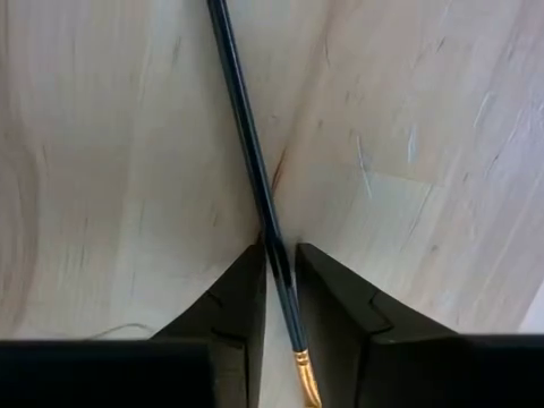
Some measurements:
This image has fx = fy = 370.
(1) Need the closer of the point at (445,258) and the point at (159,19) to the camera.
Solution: point at (159,19)
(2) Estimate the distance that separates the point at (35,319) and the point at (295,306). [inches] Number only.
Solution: 3.3
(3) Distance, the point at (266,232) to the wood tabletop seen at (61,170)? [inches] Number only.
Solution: 2.4
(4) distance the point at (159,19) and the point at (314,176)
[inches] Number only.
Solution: 2.3
